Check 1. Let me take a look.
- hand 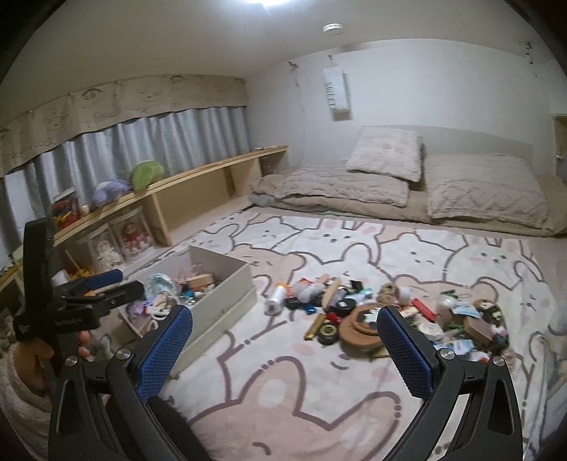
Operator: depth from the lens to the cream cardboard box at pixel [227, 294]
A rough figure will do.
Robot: It's 467 mm away.
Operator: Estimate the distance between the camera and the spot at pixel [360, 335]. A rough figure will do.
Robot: It's roughly 363 mm from the lens.
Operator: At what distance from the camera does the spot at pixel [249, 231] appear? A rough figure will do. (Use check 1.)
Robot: Close to 972 mm.
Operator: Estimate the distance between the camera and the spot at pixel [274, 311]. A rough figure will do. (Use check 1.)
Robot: That's 505 mm.
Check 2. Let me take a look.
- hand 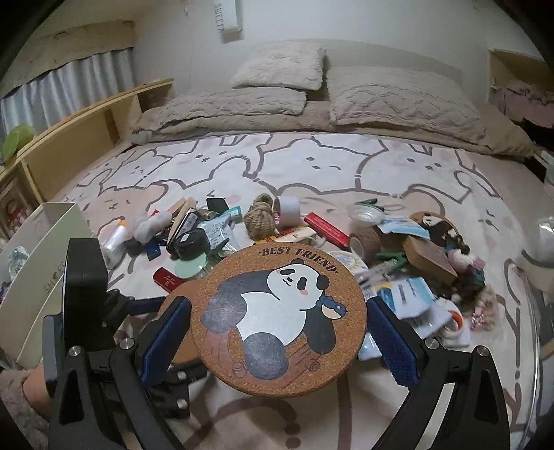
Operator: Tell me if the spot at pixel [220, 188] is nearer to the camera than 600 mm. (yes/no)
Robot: Yes.
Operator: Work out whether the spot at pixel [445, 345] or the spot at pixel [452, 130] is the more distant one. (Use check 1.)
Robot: My answer is the spot at pixel [452, 130].
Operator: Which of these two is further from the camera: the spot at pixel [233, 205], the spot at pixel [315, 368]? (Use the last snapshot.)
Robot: I'd go with the spot at pixel [233, 205].
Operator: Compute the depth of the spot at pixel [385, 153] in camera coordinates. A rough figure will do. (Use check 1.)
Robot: It's roughly 944 mm from the lens.
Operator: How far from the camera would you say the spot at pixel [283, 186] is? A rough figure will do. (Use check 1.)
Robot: Roughly 1134 mm from the viewpoint.
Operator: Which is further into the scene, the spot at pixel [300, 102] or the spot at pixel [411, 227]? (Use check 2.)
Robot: The spot at pixel [300, 102].
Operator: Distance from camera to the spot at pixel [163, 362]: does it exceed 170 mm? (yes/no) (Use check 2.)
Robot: No.
